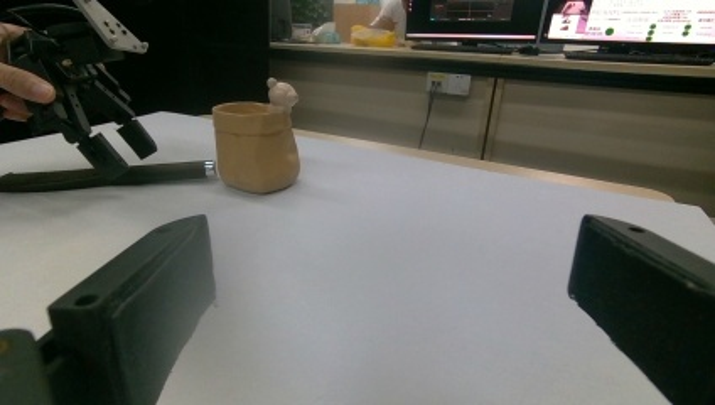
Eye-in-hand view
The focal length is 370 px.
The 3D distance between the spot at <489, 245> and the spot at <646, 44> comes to 1.612 m.
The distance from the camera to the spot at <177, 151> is 0.481 m.
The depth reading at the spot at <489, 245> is 0.287 m.
